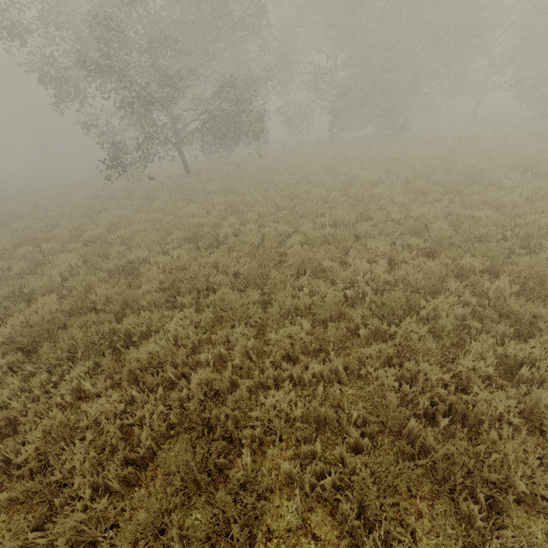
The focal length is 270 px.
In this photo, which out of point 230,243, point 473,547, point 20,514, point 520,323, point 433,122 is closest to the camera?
point 473,547

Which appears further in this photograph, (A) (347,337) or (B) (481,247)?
(B) (481,247)

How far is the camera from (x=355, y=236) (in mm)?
7684

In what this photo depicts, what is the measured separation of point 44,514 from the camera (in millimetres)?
2811

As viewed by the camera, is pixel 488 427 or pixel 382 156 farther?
pixel 382 156

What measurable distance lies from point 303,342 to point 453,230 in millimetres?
4815

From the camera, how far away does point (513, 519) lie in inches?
96.9

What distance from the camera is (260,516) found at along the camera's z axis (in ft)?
8.30

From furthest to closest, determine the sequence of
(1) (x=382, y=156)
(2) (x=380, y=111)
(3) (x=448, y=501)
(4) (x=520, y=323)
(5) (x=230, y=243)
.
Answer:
1. (2) (x=380, y=111)
2. (1) (x=382, y=156)
3. (5) (x=230, y=243)
4. (4) (x=520, y=323)
5. (3) (x=448, y=501)

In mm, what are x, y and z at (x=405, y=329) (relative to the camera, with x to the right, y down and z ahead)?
(1922, 808, 4008)

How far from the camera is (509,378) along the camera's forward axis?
143 inches

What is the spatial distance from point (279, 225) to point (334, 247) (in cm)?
258

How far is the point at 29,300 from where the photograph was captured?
7.19 meters

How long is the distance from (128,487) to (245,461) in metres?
1.40

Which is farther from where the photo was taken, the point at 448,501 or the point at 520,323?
the point at 520,323

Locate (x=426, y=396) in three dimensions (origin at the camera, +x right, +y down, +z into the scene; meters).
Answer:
(1.82, 1.46, 3.27)

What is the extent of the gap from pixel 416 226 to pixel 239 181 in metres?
11.6

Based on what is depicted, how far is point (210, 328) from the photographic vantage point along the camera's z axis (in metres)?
5.25

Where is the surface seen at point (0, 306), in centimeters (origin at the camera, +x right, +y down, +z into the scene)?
(-646, 76, 647)

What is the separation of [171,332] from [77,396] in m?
1.67

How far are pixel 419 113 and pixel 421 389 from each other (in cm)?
3081

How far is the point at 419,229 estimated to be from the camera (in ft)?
22.1

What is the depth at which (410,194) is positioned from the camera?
9.96 metres
